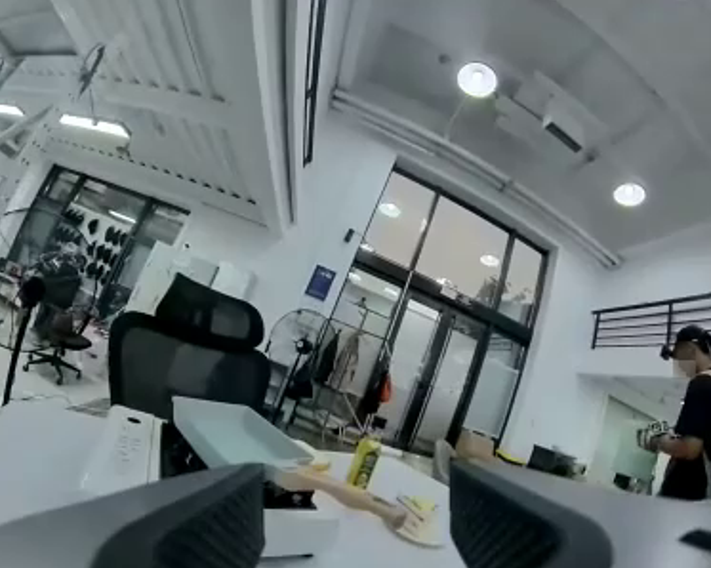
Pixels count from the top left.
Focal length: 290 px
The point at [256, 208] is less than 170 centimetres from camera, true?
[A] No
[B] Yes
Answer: [A] No
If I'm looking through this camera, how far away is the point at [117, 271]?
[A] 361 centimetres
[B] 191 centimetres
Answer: [A] 361 centimetres
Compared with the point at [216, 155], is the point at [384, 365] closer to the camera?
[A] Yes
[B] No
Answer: [B] No
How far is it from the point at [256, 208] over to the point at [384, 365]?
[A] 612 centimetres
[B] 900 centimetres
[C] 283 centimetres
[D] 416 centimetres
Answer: [C] 283 centimetres
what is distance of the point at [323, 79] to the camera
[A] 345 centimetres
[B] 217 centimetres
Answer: [A] 345 centimetres
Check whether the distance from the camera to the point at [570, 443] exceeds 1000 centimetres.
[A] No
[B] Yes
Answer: [A] No
